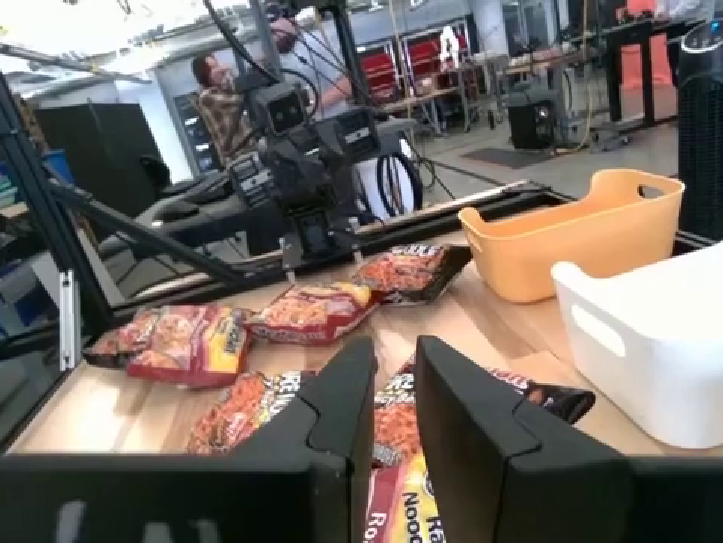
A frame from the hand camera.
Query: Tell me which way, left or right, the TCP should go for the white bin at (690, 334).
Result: right
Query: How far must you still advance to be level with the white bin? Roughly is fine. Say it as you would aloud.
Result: one hundred thirty-six millimetres
